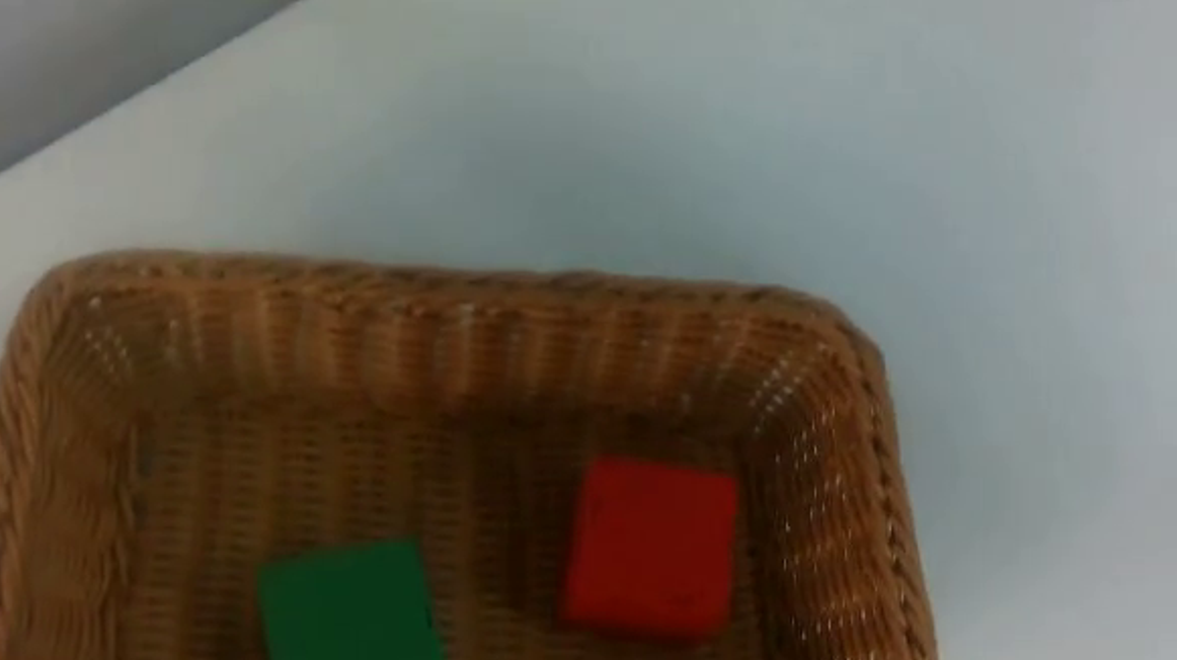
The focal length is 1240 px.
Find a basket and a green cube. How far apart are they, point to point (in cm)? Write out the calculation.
Basket: pixel (426, 282), depth ~ 42.3 cm
Green cube: pixel (349, 638), depth ~ 36.9 cm
Offset across the image ~ 11.4 cm
Depth offset = 42.3 - 36.9 = 5.4 cm
Distance = sqrt(offset across the image**2 + depth offset**2) = sqrt(11.4**2 + 5.4**2) = 12.6 cm
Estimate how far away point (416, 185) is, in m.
0.519
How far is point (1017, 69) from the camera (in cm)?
61.0
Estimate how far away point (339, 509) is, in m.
0.441
